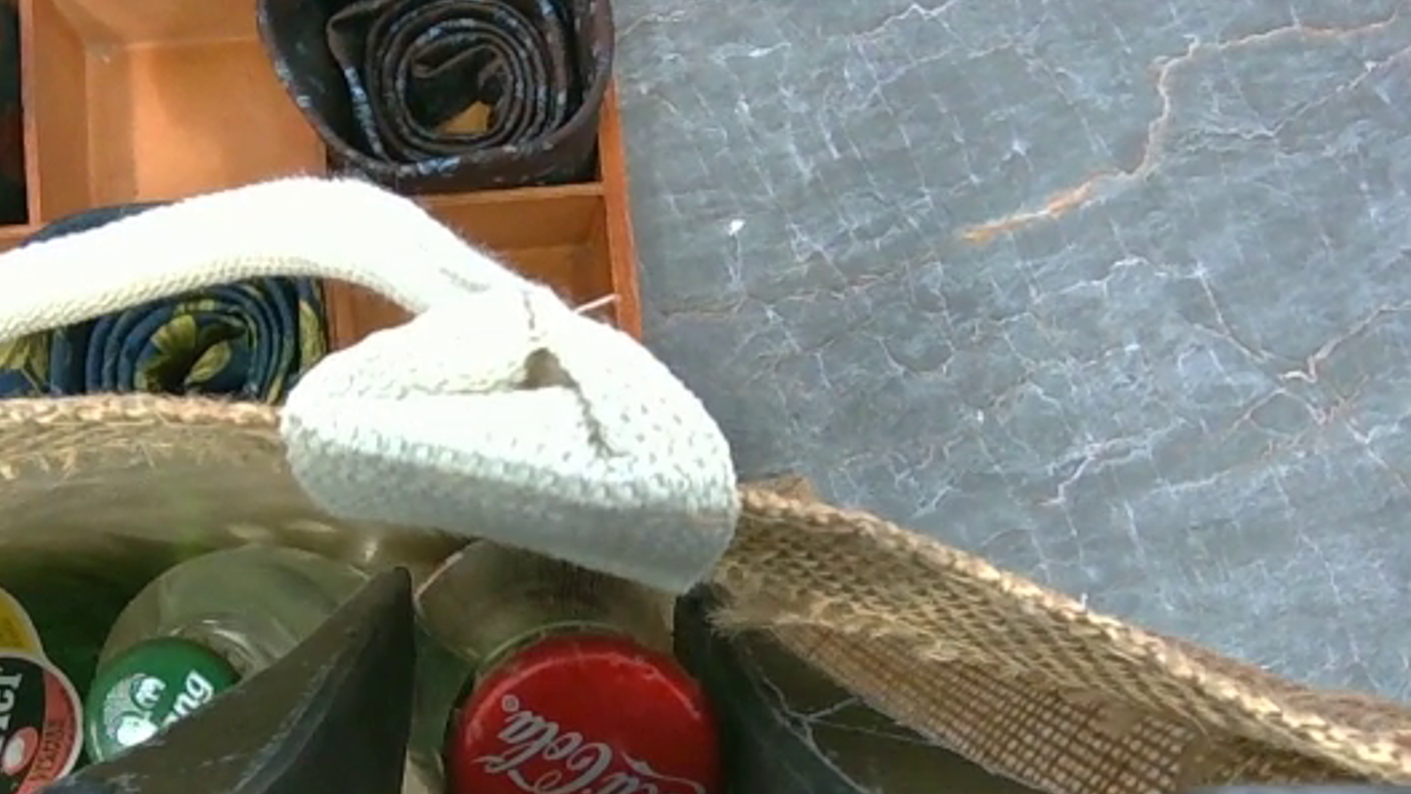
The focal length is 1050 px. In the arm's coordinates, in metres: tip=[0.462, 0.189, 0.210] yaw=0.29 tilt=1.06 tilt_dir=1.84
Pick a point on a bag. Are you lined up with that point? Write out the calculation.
Bag: pixel (498, 418)
Where the gripper would land if lowered vertically: (542, 608)
Error right in the image ~ -0.007 m
Error up in the image ~ 0.012 m
Image right, in the arm's axes = (cos(yaw), sin(yaw)) = (cos(0.29), sin(0.29)) = (0.958, 0.286)
Image up, in the arm's axes = (-sin(yaw), cos(yaw)) = (-0.286, 0.958)
Move = error right * image right + error up * image up = -0.007 * (0.958, 0.286) + 0.012 * (-0.286, 0.958) = (-0.010, 0.009) m
New position = tip + move = (0.462, 0.189) + (-0.010, 0.009) = (0.452, 0.198) m
Length of the move = sqrt((-0.010)**2 + 0.009**2) = 0.013 m
Lined up (within 0.02 m)? 0.013 < 0.02, so yes
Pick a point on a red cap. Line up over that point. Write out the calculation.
Red cap: pixel (583, 760)
Where the gripper would land if lowered vertically: (542, 608)
Error right in the image ~ 0.002 m
Error up in the image ~ -0.017 m
Image right, in the arm's axes = (cos(yaw), sin(yaw)) = (cos(0.29), sin(0.29)) = (0.958, 0.286)
Image up, in the arm's axes = (-sin(yaw), cos(yaw)) = (-0.286, 0.958)
Move = error right * image right + error up * image up = 0.002 * (0.958, 0.286) + (-0.017) * (-0.286, 0.958) = (0.007, -0.016) m
New position = tip + move = (0.462, 0.189) + (0.007, -0.016) = (0.469, 0.173) m
Length of the move = sqrt(0.007**2 + (-0.016)**2) = 0.017 m
Already lined up (within 0.02 m)? 0.017 < 0.02, so yes
